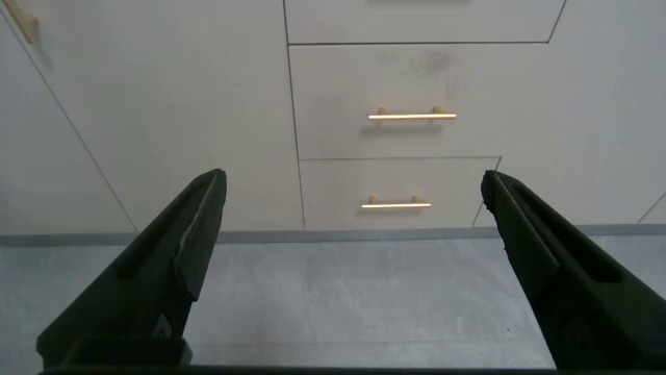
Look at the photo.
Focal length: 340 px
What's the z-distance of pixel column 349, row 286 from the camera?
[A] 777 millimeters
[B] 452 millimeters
[A]
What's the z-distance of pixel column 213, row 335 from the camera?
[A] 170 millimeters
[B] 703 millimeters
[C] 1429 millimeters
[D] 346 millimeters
[B]
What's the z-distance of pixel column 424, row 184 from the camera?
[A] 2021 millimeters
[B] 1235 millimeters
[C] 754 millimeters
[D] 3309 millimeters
[C]
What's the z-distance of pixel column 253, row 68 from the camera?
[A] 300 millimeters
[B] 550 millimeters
[B]
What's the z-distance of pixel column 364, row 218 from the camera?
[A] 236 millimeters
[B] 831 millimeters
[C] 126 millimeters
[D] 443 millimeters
[B]
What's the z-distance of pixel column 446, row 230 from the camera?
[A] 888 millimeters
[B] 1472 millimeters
[A]
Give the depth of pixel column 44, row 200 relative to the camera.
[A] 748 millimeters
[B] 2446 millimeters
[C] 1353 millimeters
[A]
